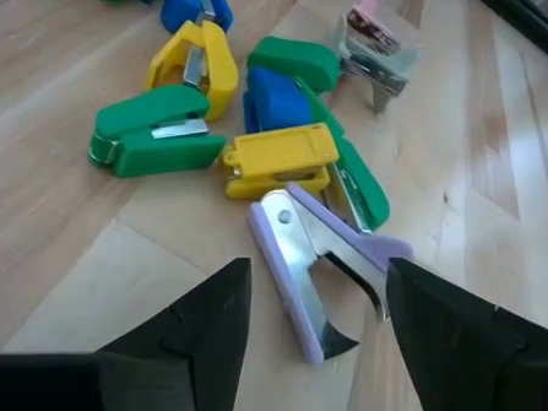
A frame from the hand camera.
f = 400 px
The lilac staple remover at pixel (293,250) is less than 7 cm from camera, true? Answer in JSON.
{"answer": false}
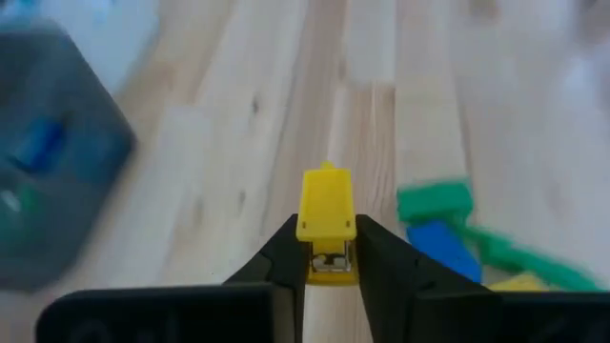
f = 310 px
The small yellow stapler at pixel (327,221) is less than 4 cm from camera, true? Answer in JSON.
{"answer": false}
